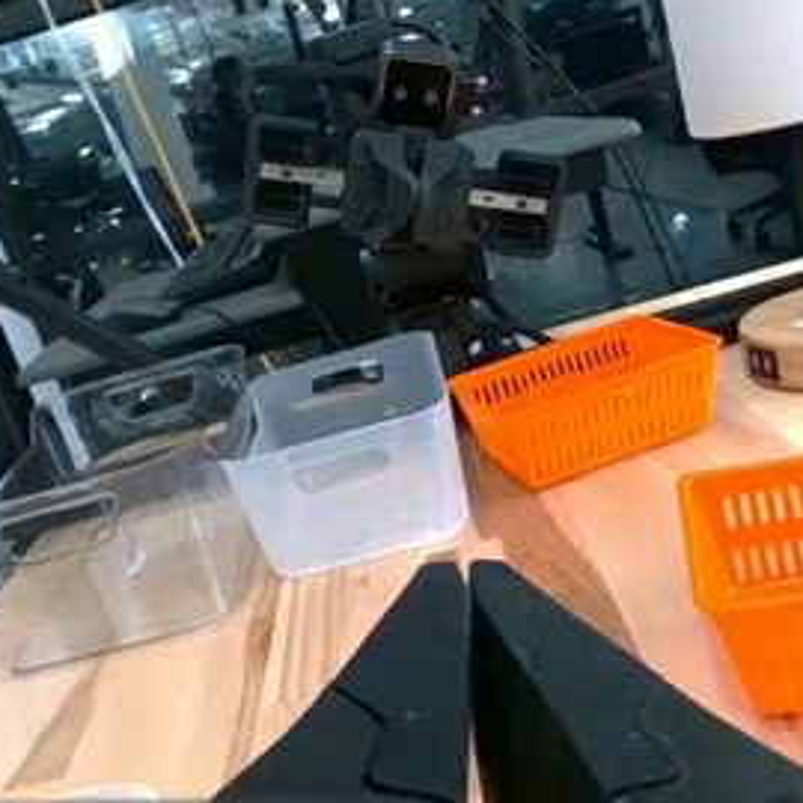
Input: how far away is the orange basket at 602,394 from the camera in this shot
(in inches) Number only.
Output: 23.5
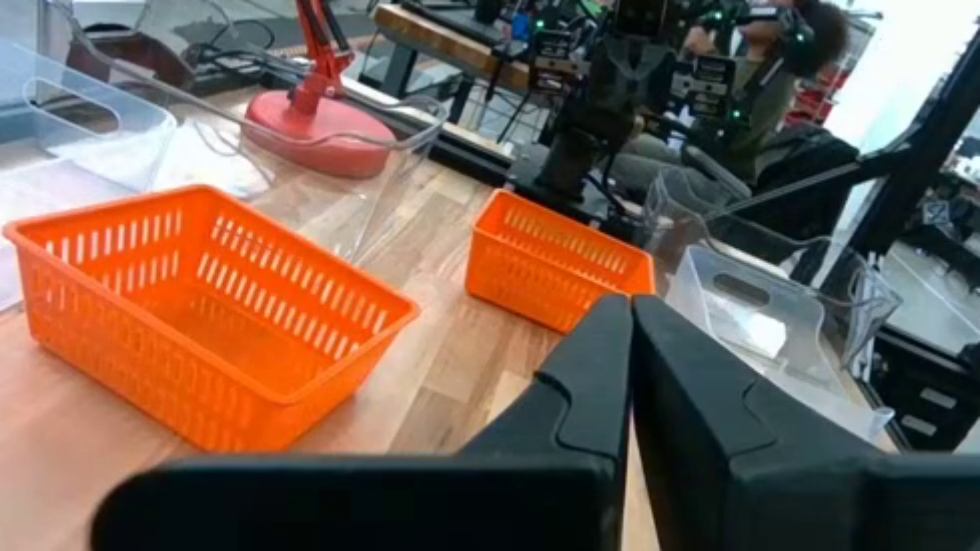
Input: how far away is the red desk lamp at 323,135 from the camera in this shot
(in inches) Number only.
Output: 24.4
